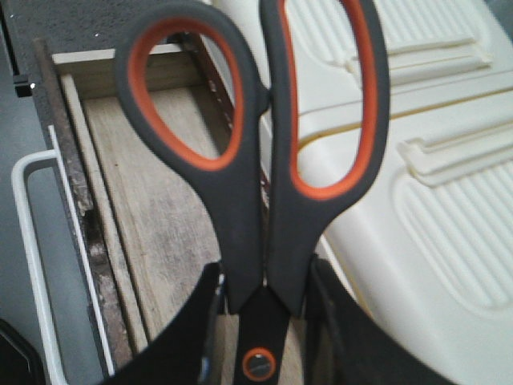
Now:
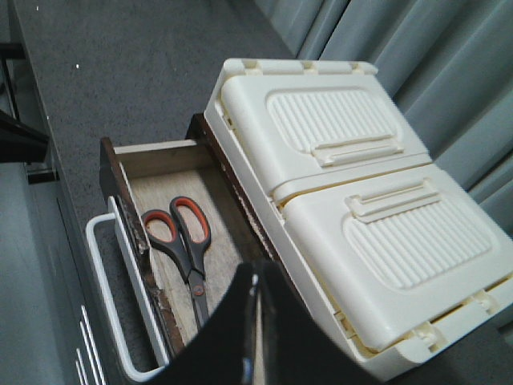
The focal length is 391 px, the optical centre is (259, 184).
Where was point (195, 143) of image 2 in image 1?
[178, 49]
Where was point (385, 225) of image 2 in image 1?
[462, 191]
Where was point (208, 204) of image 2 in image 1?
[201, 137]
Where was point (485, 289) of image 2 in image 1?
out of view
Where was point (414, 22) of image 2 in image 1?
out of view
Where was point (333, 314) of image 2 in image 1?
hidden
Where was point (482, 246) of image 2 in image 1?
out of view
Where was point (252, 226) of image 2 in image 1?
hidden
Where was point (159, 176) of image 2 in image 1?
hidden
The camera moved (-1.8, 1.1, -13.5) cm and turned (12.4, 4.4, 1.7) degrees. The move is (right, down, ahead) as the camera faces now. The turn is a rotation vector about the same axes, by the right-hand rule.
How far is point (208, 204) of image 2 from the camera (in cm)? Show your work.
Match in image 1: (201, 137)
Lens distortion: small
Corrected for the turn = (201, 137) rotated by (-12.4, -4.4, -1.7) degrees = (170, 224)
Disparity in x = 170 - 208 = -38 px
Pixels from centre = 170 - 259 = -89 px
Depth = (focal length * move right - pixels from centre * move ahead) / disparity = (391 * (-1.8) - (-89) * (-13.5)) / (-38) = (-703.8 - 1201.5) / (-38) = -1905.3 / (-38) = 50.1 cm
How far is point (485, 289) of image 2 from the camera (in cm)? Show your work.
Match in image 1: out of view, so can't triangulate
Estimated depth ≈ 36.0 cm
